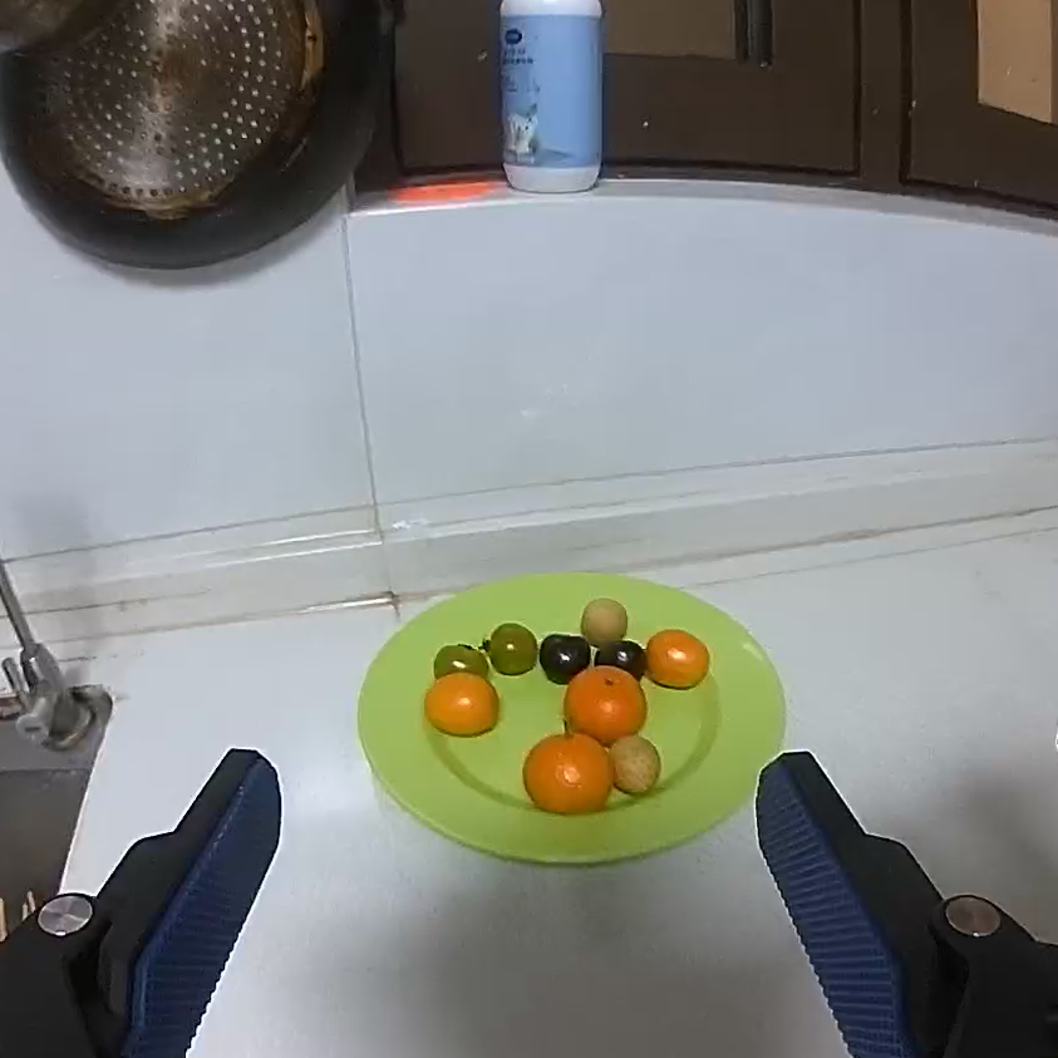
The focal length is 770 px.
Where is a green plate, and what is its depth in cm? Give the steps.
Location: (718, 729)
Endpoints: (359, 718), (782, 718)
Span in pixels = 782 - 359 = 423 px
True span: about 21.2 cm
Depth = focal length * true span / span in pixels = 770 * 21.2 / 423 = 38.6 cm
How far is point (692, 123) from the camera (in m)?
0.451
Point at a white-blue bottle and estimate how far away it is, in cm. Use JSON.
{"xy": [551, 16], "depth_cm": 34.8}
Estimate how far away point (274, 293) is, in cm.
40.2
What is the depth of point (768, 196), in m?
0.435
